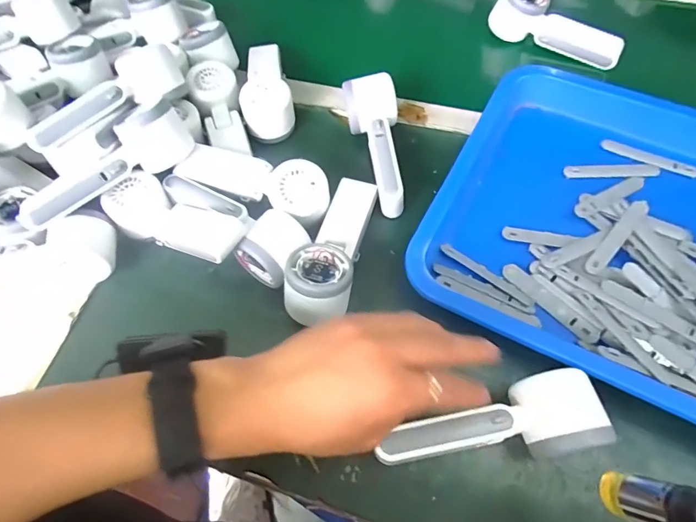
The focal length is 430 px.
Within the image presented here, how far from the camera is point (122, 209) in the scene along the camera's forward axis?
16.11 inches

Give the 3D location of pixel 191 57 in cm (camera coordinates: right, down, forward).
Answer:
(-19.2, -24.9, 51.2)

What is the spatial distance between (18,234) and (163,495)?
18.15 inches

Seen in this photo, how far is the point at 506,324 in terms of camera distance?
38.5 cm

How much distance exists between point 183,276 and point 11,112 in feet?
0.765

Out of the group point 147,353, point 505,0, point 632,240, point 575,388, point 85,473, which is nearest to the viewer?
point 85,473

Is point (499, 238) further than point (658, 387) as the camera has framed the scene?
Yes

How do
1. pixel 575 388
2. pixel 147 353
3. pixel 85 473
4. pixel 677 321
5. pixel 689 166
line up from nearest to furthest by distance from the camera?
pixel 85 473, pixel 147 353, pixel 575 388, pixel 677 321, pixel 689 166

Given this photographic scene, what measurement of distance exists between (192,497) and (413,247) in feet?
1.897

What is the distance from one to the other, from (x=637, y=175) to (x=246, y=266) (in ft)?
1.384

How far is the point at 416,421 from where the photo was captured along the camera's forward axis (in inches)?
12.18

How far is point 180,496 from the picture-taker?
0.665 meters

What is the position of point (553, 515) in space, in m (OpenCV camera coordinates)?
(0.149, 0.186, 0.323)

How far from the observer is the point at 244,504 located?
0.562m

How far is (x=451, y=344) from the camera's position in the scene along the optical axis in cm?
27.9

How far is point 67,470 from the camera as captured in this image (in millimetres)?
204

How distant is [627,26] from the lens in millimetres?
1454

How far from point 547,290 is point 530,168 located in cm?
15.7

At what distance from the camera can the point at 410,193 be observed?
46.1cm

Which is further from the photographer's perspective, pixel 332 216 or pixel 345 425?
pixel 332 216

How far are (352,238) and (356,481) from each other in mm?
210

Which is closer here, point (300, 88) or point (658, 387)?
point (658, 387)

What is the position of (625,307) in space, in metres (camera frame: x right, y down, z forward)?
(0.240, 0.040, 0.388)
